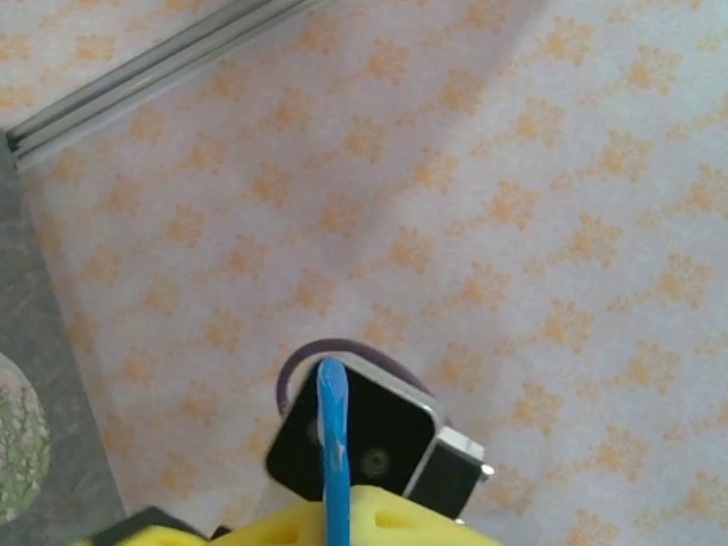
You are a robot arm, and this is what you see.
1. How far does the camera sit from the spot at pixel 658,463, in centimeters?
64.8
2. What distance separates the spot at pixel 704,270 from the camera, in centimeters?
65.1
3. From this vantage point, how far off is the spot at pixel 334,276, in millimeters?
736
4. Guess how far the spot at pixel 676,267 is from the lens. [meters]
0.657
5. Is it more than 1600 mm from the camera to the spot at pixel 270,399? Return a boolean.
false
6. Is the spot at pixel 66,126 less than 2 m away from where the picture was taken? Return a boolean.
true
